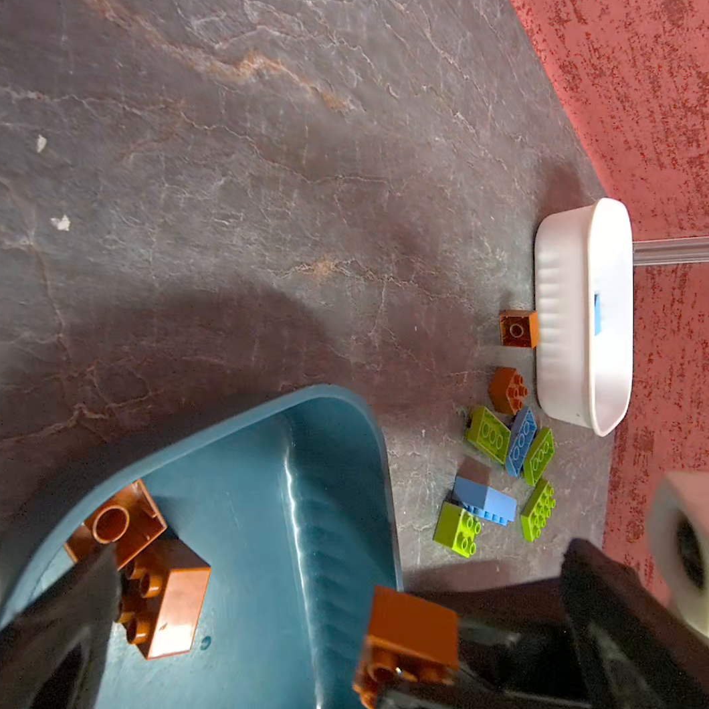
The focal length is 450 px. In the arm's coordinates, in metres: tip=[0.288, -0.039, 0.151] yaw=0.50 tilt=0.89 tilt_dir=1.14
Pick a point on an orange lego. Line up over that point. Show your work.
Orange lego: pixel (409, 643)
Spot straight below the gripper: (102, 442)
Offset right in the image: about 0.060 m
Offset up in the image: about -0.053 m
Image right, in the arm's axes = (cos(yaw), sin(yaw)) = (cos(0.50), sin(0.50)) = (0.878, 0.479)
Image up, in the arm's axes = (-sin(yaw), cos(yaw)) = (-0.479, 0.878)
Move = offset right * image right + offset up * image up = 0.060 * (0.878, 0.479) + (-0.053) * (-0.479, 0.878) = (0.078, -0.018) m
New position = tip + move = (0.288, -0.039) + (0.078, -0.018) = (0.366, -0.057) m
Distance to move = sqrt(0.078^2 + (-0.018)^2) = 0.080 m
Lined up before the move (within 0.02 m)? 0.080 >= 0.02, so no
